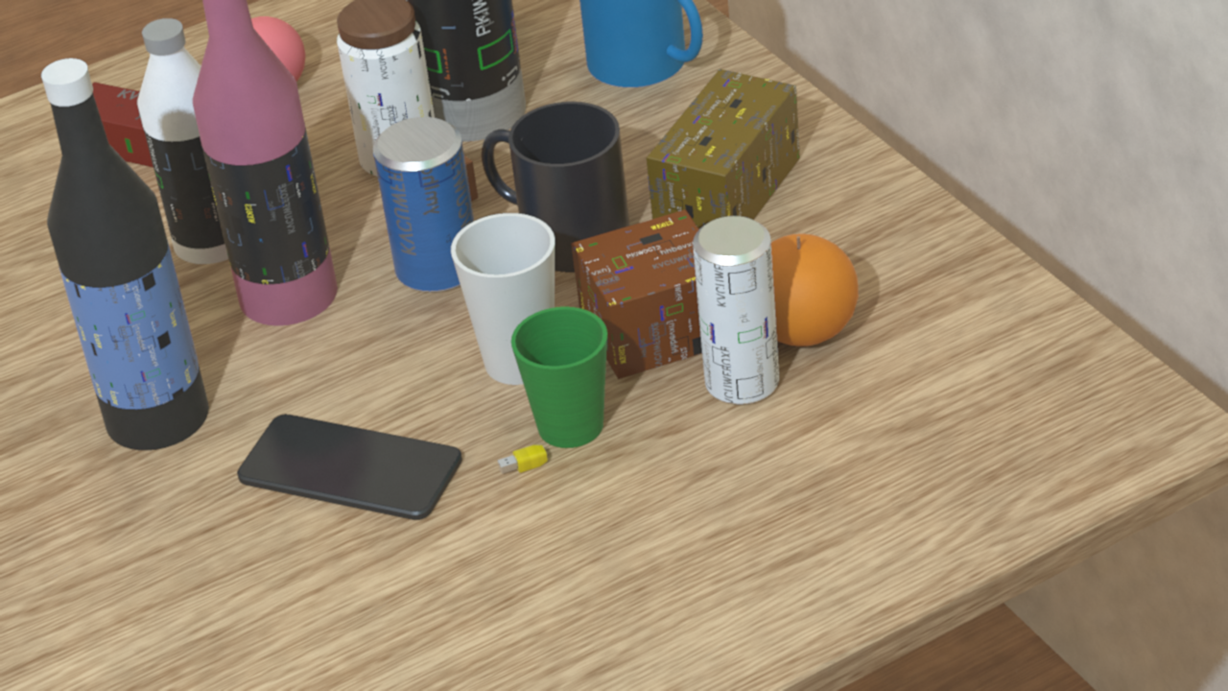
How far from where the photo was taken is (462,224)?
6.318ft

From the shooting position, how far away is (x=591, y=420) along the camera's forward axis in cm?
179.5

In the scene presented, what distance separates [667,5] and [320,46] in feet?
1.064

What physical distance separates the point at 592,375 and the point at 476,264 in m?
0.144

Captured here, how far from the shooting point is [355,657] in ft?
5.479

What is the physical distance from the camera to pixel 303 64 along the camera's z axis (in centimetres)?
216.5

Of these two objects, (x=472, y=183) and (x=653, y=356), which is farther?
(x=472, y=183)

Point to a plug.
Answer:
(524, 460)

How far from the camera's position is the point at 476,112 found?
2.087 m

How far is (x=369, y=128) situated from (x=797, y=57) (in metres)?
0.624

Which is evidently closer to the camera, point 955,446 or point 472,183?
point 955,446

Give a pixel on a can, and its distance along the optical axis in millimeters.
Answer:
[737,309], 1765 millimeters

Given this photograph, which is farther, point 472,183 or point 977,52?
point 977,52

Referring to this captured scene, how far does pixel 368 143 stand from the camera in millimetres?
2049

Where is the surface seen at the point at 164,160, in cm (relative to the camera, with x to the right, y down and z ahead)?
(-34.1, -14.0, 194.9)

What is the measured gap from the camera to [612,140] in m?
1.915

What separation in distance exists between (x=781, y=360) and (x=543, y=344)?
0.587 ft

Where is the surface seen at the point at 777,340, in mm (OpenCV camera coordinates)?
(118, -4, 1852)

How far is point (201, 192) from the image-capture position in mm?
1965
